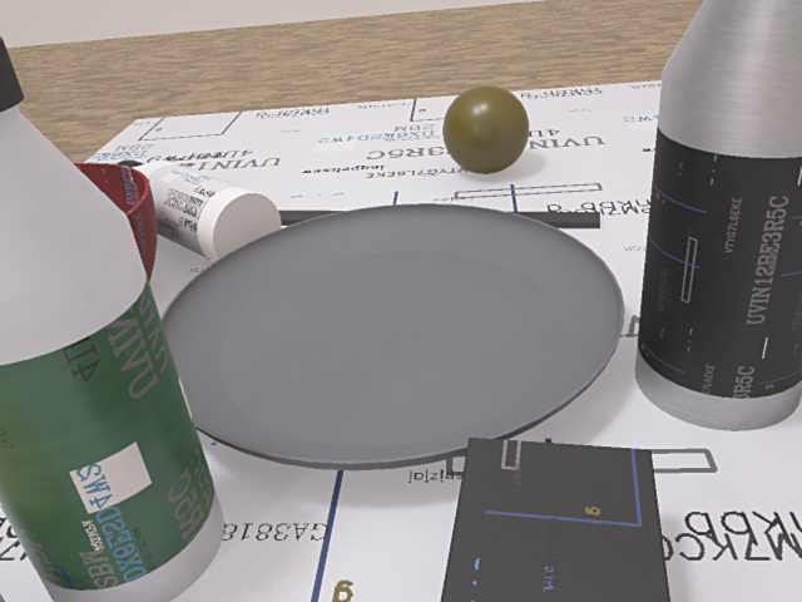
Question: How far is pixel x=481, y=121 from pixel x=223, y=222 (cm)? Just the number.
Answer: 17.3

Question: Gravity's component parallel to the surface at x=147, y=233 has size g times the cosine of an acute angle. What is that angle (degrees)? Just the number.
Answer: 9

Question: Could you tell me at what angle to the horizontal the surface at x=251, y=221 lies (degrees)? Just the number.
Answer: 90

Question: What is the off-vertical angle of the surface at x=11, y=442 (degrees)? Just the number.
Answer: 0

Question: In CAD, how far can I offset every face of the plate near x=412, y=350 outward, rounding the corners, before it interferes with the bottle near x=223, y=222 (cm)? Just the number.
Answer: 0.8

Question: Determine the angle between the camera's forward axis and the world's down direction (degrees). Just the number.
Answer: 59

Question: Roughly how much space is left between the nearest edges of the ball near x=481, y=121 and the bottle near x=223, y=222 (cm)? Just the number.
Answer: 12.8

